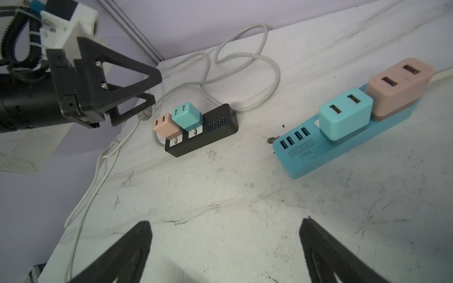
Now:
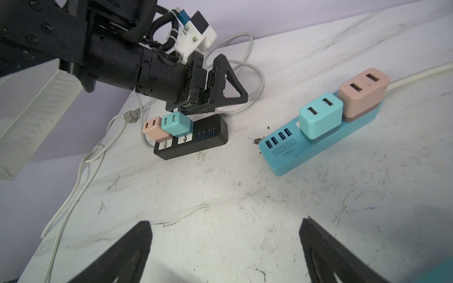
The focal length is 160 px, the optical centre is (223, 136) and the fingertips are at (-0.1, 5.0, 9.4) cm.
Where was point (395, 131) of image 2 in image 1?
[435, 131]
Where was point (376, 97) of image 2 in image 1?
[414, 93]
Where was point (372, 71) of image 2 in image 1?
[410, 62]
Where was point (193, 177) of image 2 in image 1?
[204, 176]
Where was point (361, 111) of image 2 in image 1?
[394, 109]
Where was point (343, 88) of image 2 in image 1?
[373, 82]
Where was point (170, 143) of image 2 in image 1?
[180, 139]
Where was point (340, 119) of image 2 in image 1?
[368, 119]
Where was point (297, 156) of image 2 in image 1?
[315, 158]
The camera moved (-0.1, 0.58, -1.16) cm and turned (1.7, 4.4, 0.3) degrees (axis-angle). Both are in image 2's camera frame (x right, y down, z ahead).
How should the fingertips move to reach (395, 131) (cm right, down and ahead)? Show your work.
Same point in image 1: (435, 131)
Lens distortion: small
Corrected for the turn = (435, 131) rotated by (-1.7, -4.4, -0.3) degrees = (404, 135)
Disparity in x = 404 - 395 = 9 px, too small to triangulate
Depth ≈ 20.2 cm
Right of the camera ≈ 21.9 cm
Down from the camera ≈ -0.7 cm
Offset = (right, down, depth) - fingertips = (21.9, -0.7, 20.2) - (-0.1, 5.0, 9.4) = (22.0, -5.7, 10.8) cm
Between the fingers? no
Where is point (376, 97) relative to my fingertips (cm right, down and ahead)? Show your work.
Same point in image 1: (414, 93)
Lens distortion: small
Corrected for the turn = (414, 93) rotated by (-1.7, -4.4, -0.3) degrees = (385, 100)
Disparity in x = 385 - 376 = 9 px, too small to triangulate
Depth ≈ 17.5 cm
Right of the camera ≈ 16.9 cm
Down from the camera ≈ -4.0 cm
Offset = (right, down, depth) - fingertips = (16.9, -4.0, 17.5) - (-0.1, 5.0, 9.4) = (17.0, -9.0, 8.1) cm
Between the fingers? no
